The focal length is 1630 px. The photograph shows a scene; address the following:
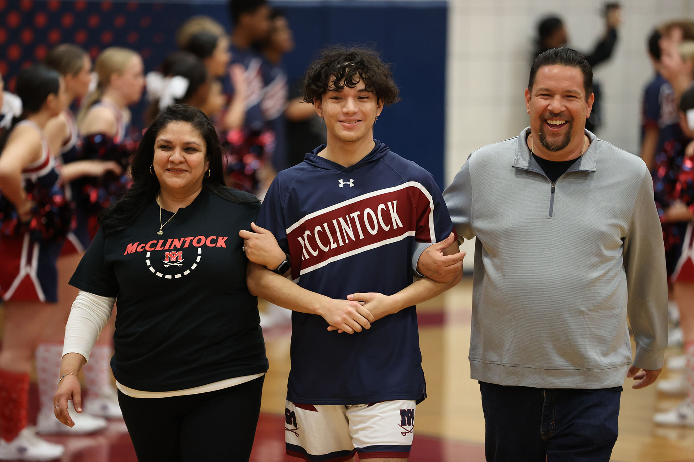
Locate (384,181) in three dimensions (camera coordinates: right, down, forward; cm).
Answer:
(12, -16, 506)

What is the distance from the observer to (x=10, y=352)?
8.16 meters

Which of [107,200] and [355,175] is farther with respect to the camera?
[107,200]

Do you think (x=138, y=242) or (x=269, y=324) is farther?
(x=269, y=324)

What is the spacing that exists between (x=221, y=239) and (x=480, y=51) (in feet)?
41.2

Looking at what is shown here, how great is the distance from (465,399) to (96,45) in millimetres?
6129

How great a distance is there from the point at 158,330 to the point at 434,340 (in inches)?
314

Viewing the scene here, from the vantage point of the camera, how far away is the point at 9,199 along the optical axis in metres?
8.11

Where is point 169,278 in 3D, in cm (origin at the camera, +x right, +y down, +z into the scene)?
(-53, 14, 489)

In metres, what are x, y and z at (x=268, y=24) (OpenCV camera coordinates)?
(-0.68, -1.79, 14.11)

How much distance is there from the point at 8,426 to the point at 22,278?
744mm

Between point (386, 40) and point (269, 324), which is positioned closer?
point (269, 324)

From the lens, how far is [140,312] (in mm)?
4965

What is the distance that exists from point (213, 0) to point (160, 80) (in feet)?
13.6

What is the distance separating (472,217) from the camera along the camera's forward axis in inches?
206

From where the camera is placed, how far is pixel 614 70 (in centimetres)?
1759

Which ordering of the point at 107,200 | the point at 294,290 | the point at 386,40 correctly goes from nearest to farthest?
the point at 294,290 → the point at 107,200 → the point at 386,40

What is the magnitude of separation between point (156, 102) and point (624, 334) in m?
5.80

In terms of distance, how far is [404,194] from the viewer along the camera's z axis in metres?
5.03

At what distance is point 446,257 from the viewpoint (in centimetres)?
489

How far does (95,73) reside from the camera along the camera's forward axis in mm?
10289

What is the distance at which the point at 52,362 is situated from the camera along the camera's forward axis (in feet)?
28.7

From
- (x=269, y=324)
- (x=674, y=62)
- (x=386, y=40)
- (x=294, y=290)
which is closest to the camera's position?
(x=294, y=290)
